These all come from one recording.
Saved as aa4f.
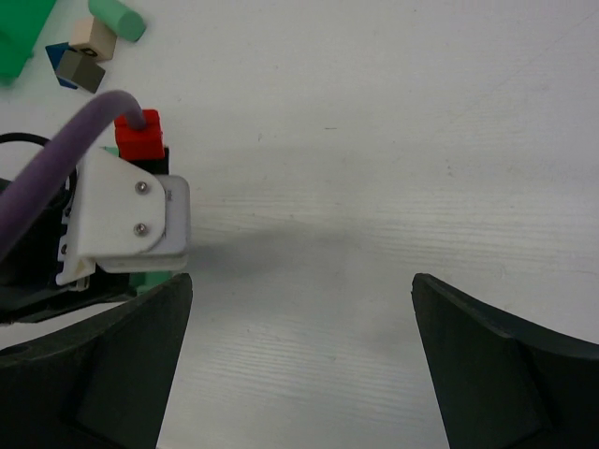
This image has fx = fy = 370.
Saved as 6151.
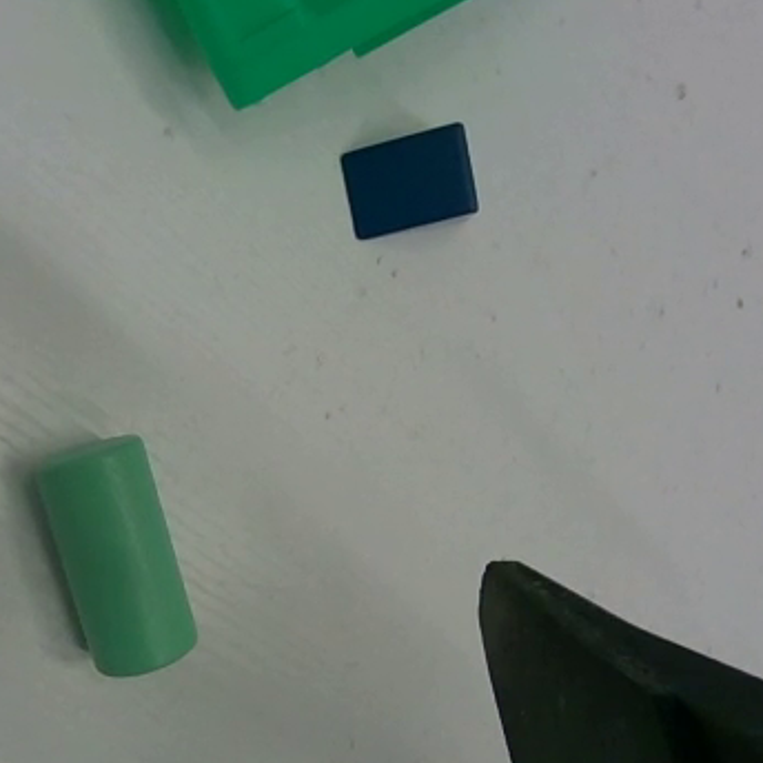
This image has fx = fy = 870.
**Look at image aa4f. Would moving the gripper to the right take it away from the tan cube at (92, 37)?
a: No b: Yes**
b

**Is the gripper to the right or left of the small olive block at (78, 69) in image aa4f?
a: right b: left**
a

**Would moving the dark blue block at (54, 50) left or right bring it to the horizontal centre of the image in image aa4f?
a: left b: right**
b

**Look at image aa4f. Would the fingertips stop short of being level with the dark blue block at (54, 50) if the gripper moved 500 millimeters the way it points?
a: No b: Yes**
a

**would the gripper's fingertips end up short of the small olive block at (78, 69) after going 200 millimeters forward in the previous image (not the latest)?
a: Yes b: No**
a

